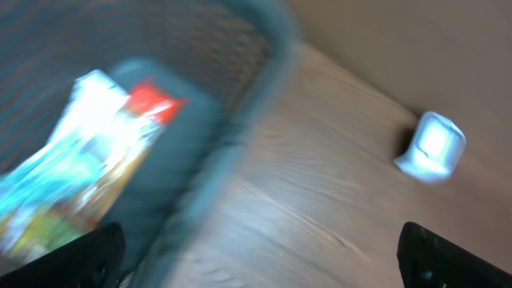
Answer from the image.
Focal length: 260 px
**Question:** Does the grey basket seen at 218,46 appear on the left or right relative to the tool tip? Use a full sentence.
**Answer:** For alignment with the grey basket seen at 218,46, the direction of travel is left.

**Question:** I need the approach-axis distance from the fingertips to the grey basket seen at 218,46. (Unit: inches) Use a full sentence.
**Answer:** The approach depth from the fingertips to the grey basket seen at 218,46 is about 13.3 in.

